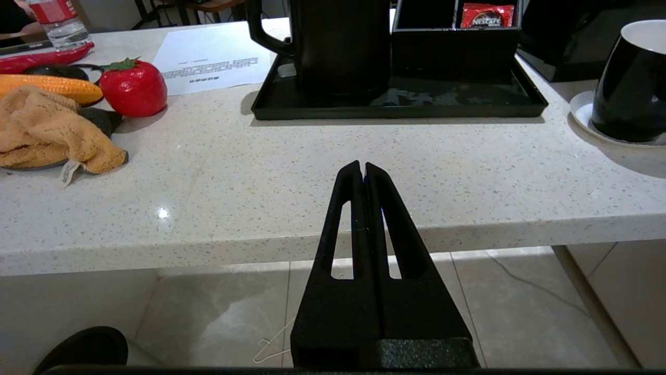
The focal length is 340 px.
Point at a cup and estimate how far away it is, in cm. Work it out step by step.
Pixel: (627, 83)
Edges: (628, 24), (628, 141)
Apparent size = 141 − 24 = 117 px
Physical size ≈ 11.6 cm
Distance = focal length × physical size / apparent size = 340 × 11.6 / 117 = 33.7 cm
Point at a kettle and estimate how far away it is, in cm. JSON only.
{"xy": [337, 47], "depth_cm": 41.3}
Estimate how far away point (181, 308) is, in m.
1.169
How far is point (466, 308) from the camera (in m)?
1.093
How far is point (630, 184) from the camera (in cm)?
31.1
